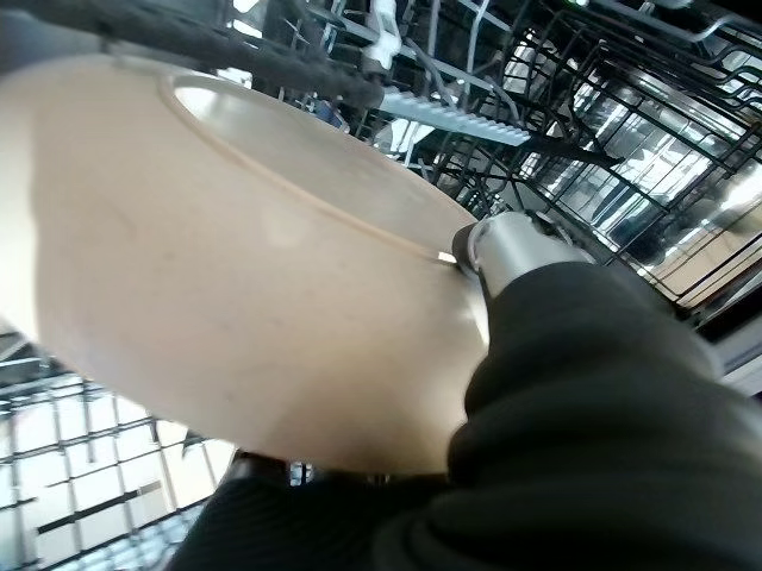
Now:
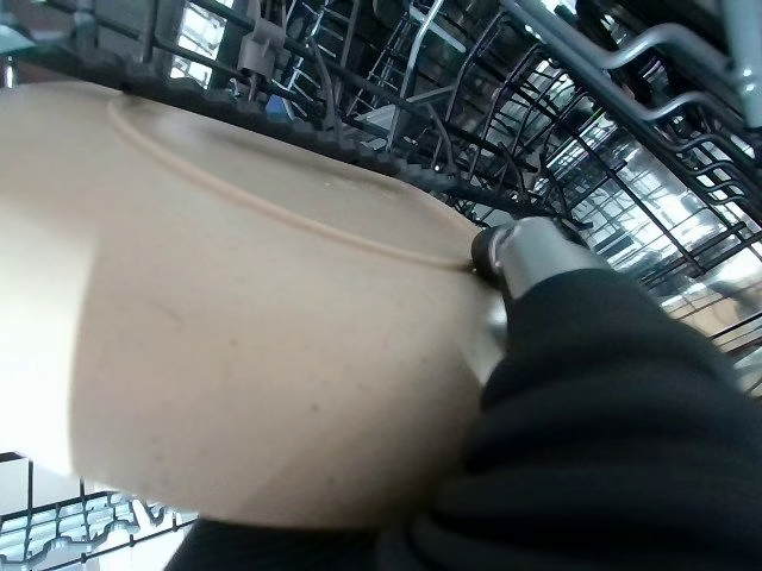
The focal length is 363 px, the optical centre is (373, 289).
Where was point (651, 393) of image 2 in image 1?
on the gripper
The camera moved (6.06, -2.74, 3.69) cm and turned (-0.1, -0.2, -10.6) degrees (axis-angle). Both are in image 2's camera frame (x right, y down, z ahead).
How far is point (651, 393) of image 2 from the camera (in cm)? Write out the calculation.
Same point in image 1: it moves with the camera, so can't triangulate
Depth ≈ 4.4 cm
